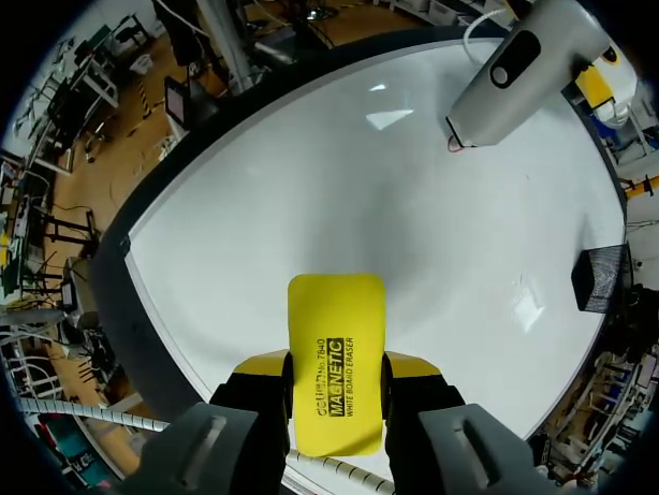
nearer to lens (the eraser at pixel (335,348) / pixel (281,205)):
The eraser at pixel (335,348).
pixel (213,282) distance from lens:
0.19 m.
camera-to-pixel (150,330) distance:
0.18 m.
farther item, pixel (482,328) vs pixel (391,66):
Pixel (391,66).
